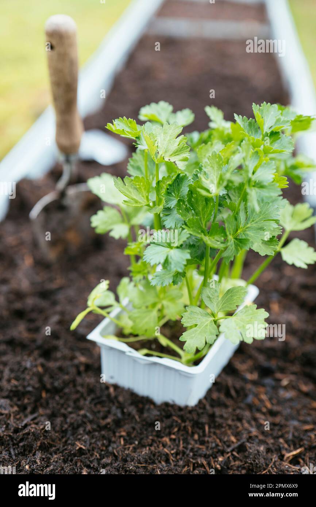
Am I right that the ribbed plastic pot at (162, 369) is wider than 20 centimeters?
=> Nope
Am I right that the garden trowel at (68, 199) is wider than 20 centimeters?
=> Nope
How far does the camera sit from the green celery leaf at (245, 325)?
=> 55.1 centimeters
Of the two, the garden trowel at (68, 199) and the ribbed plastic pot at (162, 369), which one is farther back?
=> The garden trowel
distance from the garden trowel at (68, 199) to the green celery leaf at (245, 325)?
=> 34.1 centimeters
